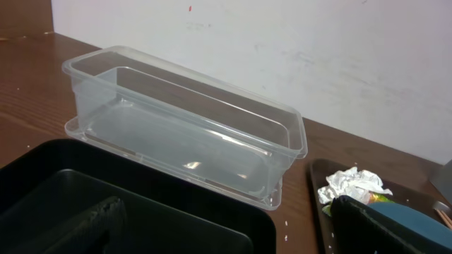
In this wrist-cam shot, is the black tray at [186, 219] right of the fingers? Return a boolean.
false
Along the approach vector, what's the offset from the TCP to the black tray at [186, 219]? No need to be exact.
~123 mm
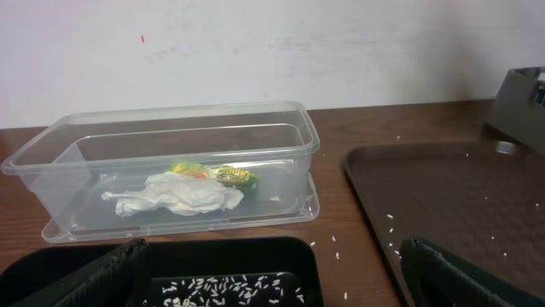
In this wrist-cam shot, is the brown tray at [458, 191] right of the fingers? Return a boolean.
true
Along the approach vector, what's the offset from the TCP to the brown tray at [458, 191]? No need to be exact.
~234 mm
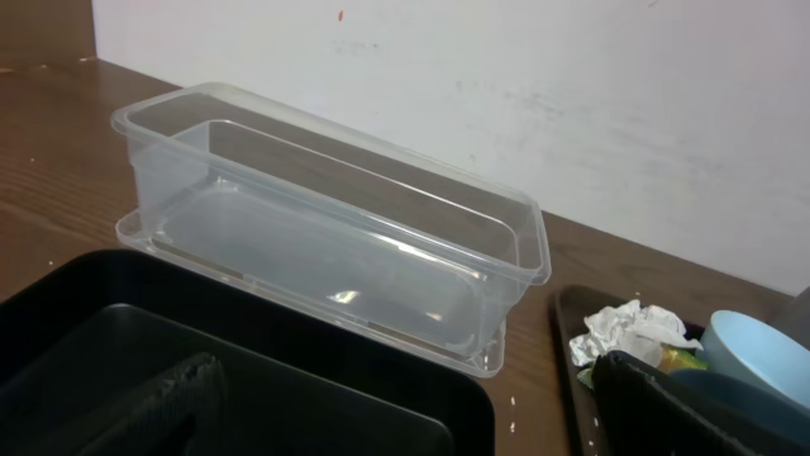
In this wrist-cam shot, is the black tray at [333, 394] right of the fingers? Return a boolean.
false
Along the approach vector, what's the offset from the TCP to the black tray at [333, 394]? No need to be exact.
~123 mm
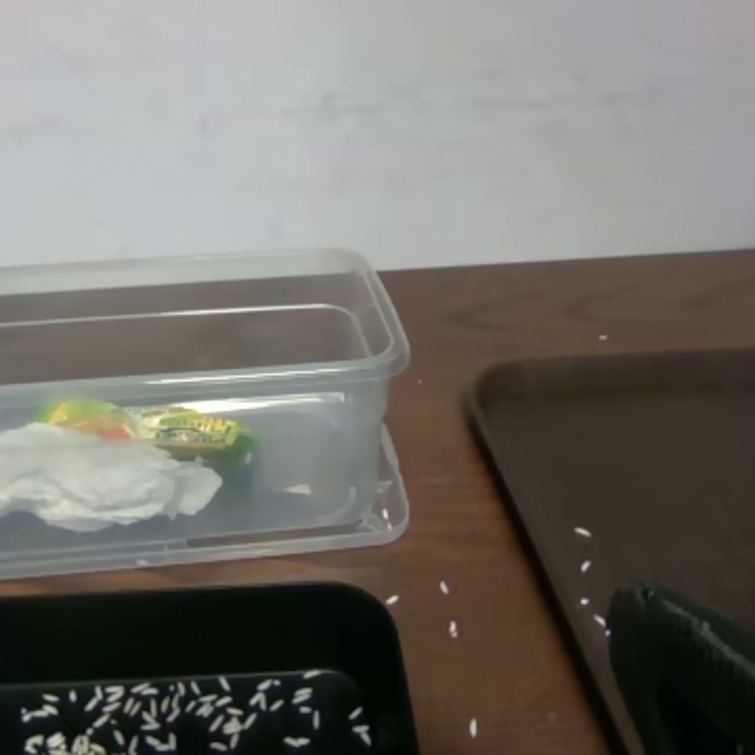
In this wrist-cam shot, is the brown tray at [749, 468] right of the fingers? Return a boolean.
true
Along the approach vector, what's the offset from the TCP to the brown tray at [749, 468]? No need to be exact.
~236 mm
